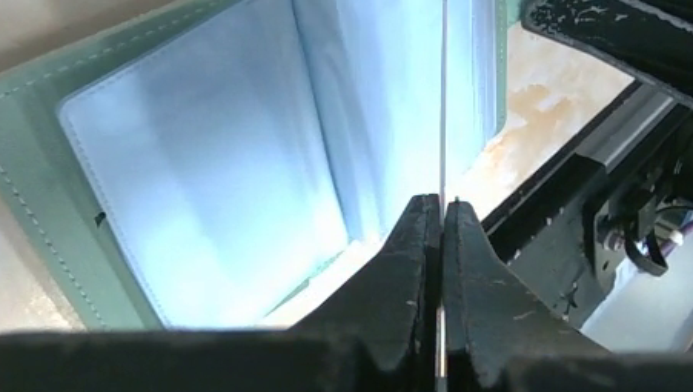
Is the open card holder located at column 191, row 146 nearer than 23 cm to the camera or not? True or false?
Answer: True.
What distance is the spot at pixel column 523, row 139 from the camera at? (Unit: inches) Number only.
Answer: 10.9
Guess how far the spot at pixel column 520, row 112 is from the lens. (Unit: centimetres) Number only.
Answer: 26.8
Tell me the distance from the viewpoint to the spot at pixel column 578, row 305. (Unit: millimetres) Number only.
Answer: 375
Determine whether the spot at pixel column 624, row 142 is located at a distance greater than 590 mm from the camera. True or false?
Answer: False.
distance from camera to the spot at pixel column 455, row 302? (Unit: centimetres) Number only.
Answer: 9.0
